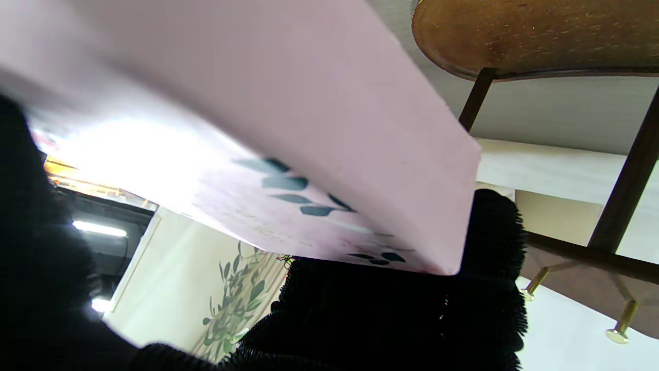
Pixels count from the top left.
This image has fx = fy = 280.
The distance from the spot at (367, 235) to the box at (309, 129) is three centimetres.
From where the picture was taken, the spot at (367, 235) is about eight centimetres away.
Relative to the camera, the box at (309, 129) sits at a depth of six centimetres.
The depth of the spot at (129, 287) is ninety-seven centimetres.
The camera depth at the spot at (594, 331) is thirty-one centimetres.
The spot at (594, 331) and the spot at (537, 89) sit about twenty-eight centimetres from each other.
Looking at the spot at (440, 111) and the spot at (501, 153), what sits nearer the lens is the spot at (440, 111).
The spot at (574, 113) has a depth from the camera of thirty-one centimetres.
